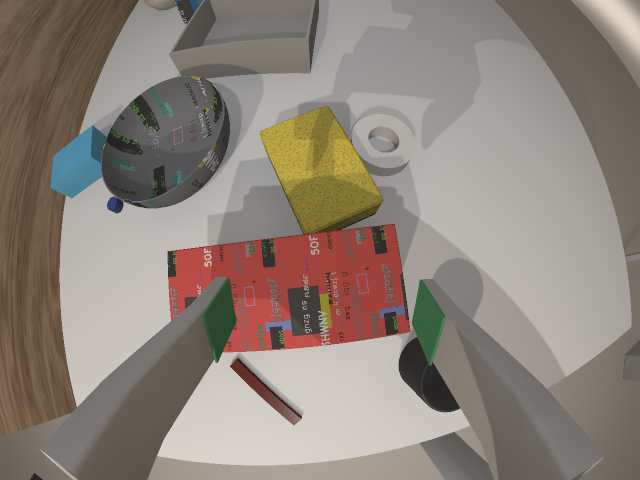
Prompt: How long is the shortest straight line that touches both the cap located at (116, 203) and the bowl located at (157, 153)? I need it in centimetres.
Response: 3

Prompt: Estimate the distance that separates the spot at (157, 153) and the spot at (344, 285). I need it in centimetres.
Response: 27

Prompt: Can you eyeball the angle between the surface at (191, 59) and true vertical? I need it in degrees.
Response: 0

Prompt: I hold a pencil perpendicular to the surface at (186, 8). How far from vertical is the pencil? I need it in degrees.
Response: 90

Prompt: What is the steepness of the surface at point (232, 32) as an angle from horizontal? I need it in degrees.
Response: 0

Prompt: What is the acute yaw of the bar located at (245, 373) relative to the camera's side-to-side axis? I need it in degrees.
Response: 44

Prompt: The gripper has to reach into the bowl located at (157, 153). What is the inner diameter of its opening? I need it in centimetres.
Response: 14

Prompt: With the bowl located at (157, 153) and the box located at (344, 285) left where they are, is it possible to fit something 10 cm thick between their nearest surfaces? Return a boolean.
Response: False

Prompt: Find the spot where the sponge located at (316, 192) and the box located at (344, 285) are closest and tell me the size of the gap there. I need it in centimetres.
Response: 1

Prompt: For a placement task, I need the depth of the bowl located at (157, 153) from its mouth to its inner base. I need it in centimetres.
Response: 6

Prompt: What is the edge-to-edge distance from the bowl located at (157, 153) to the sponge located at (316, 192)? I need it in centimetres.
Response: 3

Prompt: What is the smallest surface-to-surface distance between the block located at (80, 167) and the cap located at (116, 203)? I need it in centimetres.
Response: 5

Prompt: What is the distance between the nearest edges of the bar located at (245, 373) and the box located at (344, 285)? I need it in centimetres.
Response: 2

